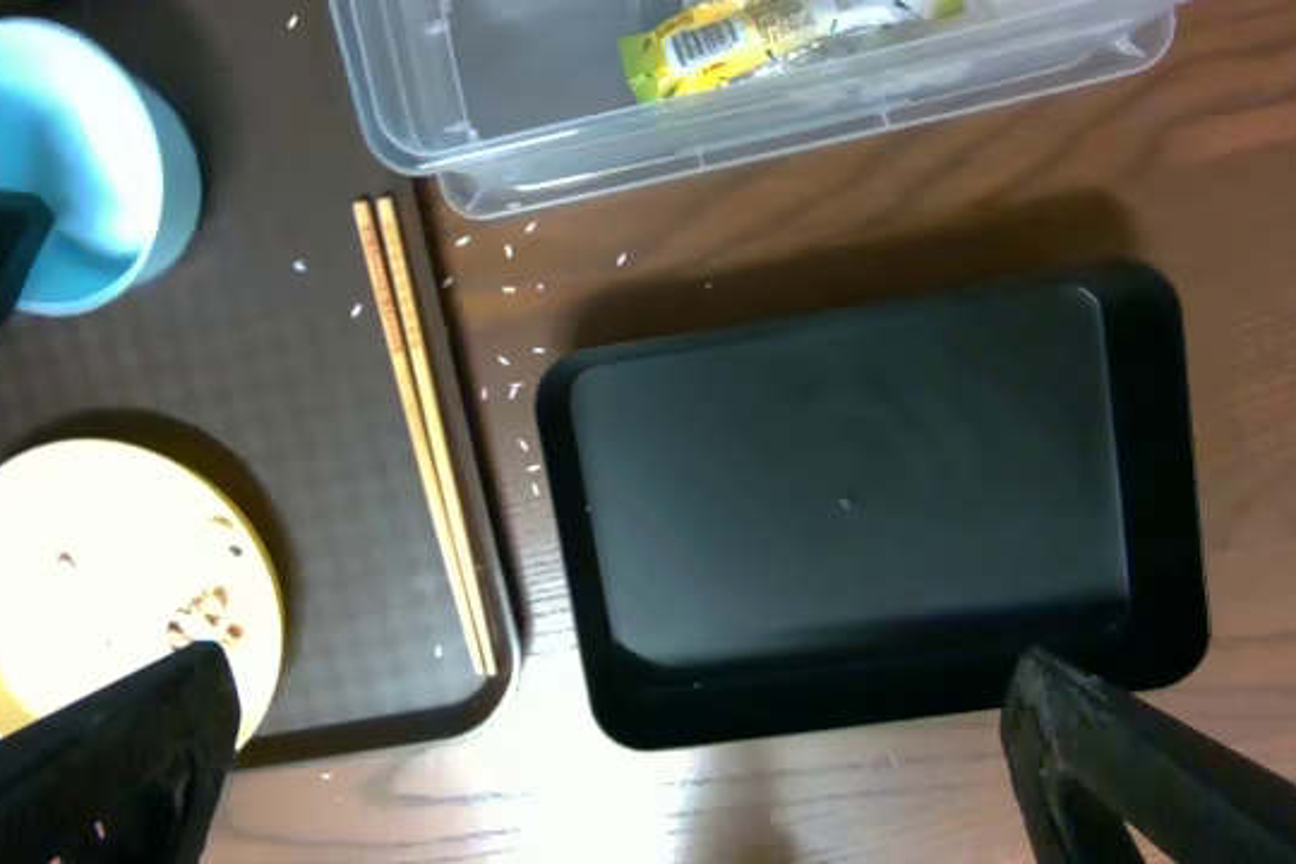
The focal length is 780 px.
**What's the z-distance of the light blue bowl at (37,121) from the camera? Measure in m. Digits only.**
0.367

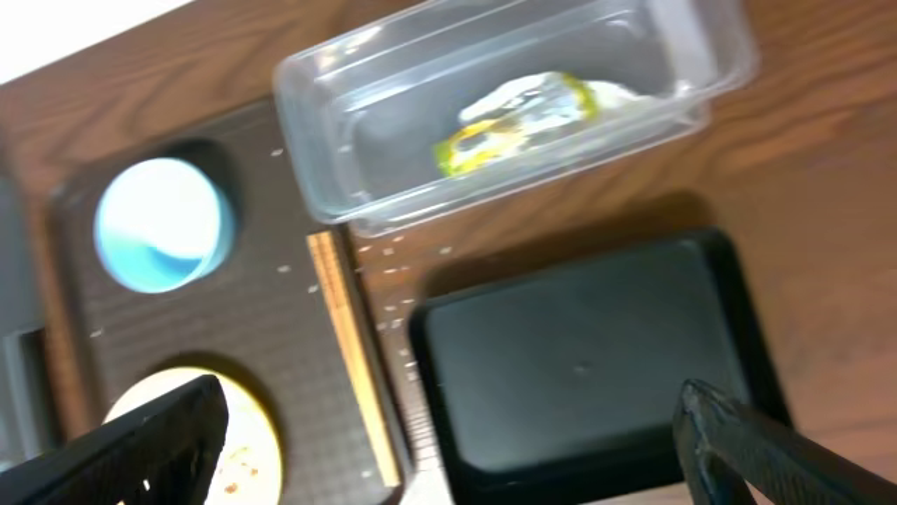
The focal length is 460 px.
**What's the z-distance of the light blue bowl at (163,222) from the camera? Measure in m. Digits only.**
0.446

